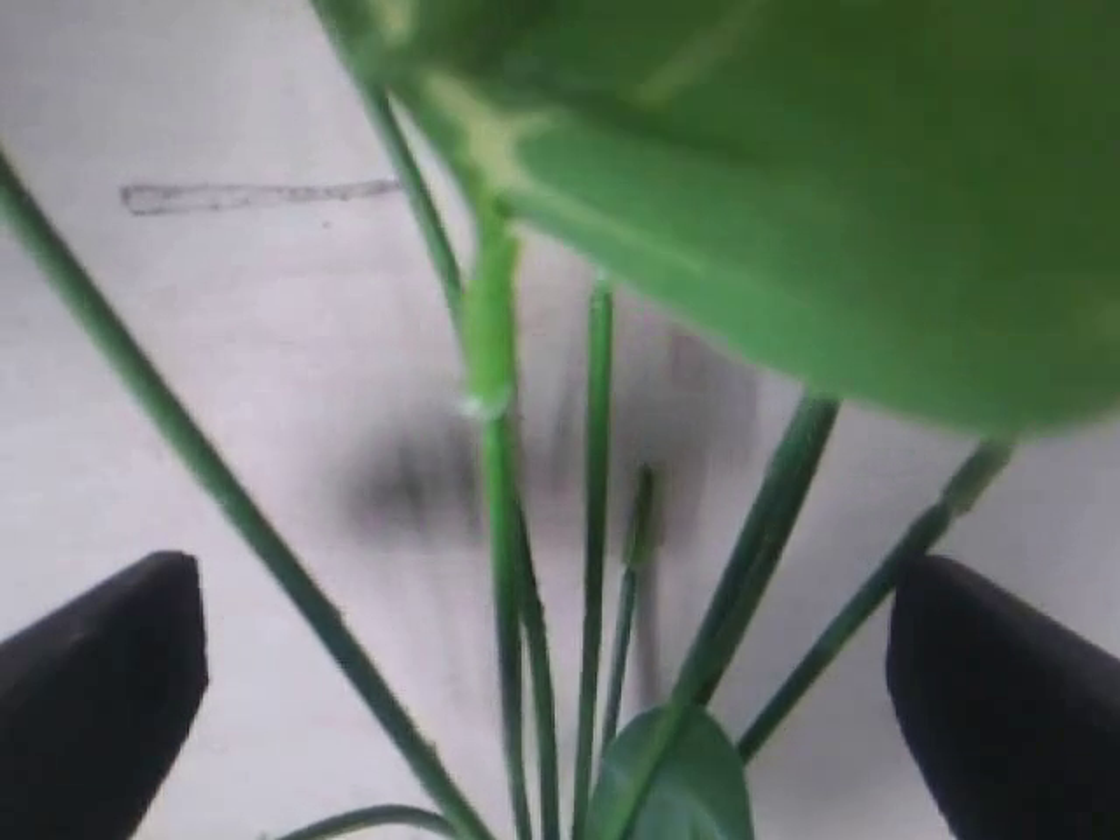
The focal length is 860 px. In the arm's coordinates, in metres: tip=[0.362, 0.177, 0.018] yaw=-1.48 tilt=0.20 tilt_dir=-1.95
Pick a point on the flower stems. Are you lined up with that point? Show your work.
Flower stems: pixel (499, 438)
Going straight down, the gripper lands at: (516, 476)
Error right in the picture ≈ -0.003 m
Error up in the picture ≈ 0.007 m
Picture right, in the arm's axes = (cos(yaw), sin(yaw)) = (cos(-1.48), sin(-1.48)) = (0.091, -0.996)
Picture up, in the arm's axes = (-sin(yaw), cos(yaw)) = (0.996, 0.091)
Move = error right · picture right + error up · picture up = -0.003 · (0.091, -0.996) + 0.007 · (0.996, 0.091) = (0.007, 0.004) m
New position = tip + move = (0.362, 0.177) + (0.007, 0.004) = (0.369, 0.181) m
Length of the move = √(0.007² + 0.004²) = 0.008 m
Lined up (within 0.02 m)? 0.008 < 0.02, so yes
